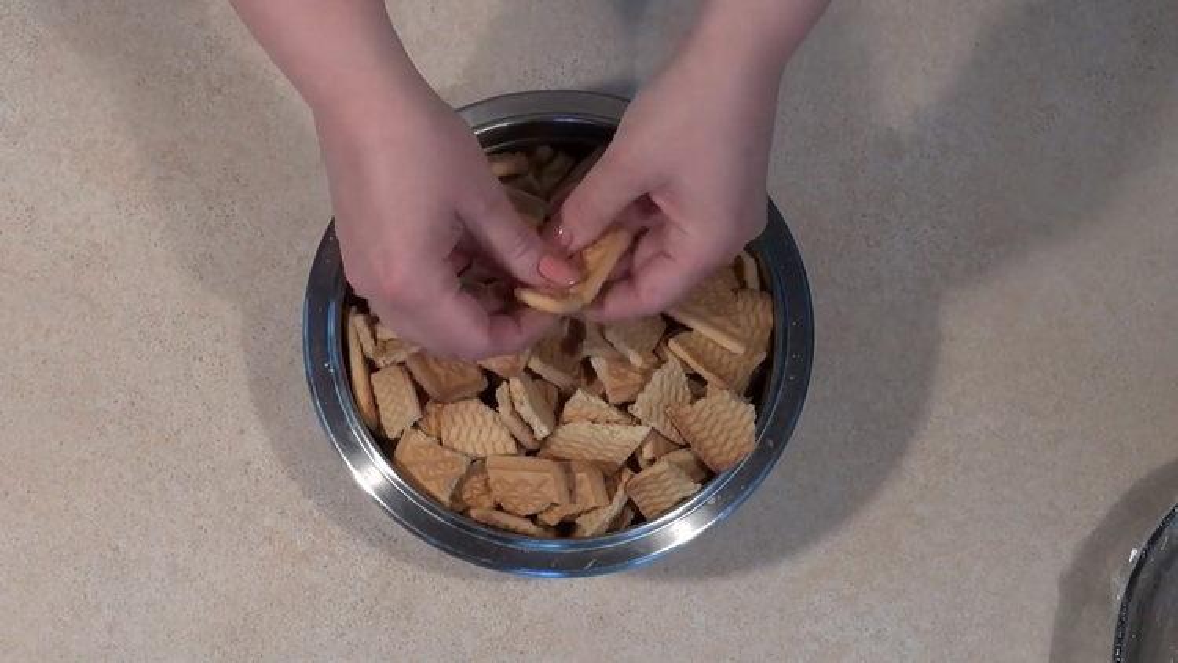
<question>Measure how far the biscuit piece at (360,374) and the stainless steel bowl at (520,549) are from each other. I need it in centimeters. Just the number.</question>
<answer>13.0</answer>
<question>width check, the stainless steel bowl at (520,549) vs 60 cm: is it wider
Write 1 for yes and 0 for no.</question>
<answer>0</answer>
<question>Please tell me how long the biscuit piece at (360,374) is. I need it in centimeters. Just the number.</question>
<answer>6.7</answer>
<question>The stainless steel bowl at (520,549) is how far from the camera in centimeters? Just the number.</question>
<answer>98.9</answer>
